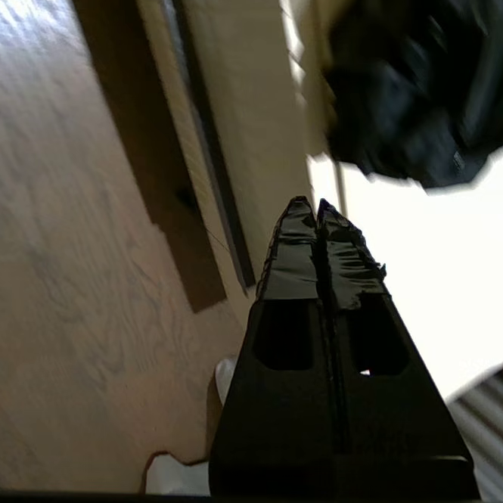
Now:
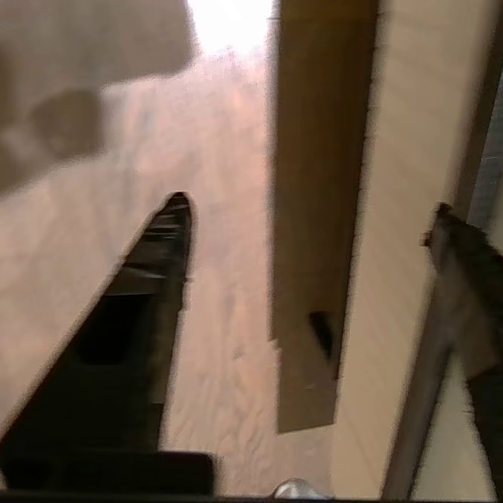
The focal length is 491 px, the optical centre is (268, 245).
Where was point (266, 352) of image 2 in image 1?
[154, 236]
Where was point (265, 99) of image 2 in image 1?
[66, 11]
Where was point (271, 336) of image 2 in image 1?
[152, 222]
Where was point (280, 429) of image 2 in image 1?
[194, 308]
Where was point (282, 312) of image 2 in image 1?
[152, 196]
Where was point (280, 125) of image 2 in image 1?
[86, 31]
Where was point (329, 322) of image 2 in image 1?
[192, 192]
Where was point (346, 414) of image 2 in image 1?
[213, 235]
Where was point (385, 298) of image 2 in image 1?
[184, 106]
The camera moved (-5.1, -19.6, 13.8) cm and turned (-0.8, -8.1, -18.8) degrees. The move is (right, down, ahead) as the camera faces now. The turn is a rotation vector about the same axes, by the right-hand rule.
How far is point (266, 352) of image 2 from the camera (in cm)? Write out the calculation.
Match in image 1: (154, 236)
Lens distortion: small
Corrected for the turn = (154, 236) rotated by (0.8, 8.1, 18.8) degrees = (234, 205)
Disparity in y = 205 - 352 = -147 px
Pixels from centre = 205 - 245 = -40 px
Depth = (focal length × move down - pixels from centre × move ahead) / disparity = (491 × (-19.6) - (-40) × 13.8) / (-147) = (-9623.6 - (-552)) / (-147) = -9071.6 / (-147) = 61.7 cm
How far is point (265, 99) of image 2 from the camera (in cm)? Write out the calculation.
Match in image 1: (66, 11)
Lens distortion: small
Corrected for the turn = (66, 11) rotated by (0.8, 8.1, 18.8) degrees = (224, -29)
Disparity in y = -29 - 99 = -128 px
Pixels from centre = -29 - 245 = -274 px
Depth = (focal length × move down - pixels from centre × move ahead) / disparity = (491 × (-19.6) - (-274) × 13.8) / (-128) = (-9623.6 - (-3781.2)) / (-128) = -5842.4 / (-128) = 45.6 cm
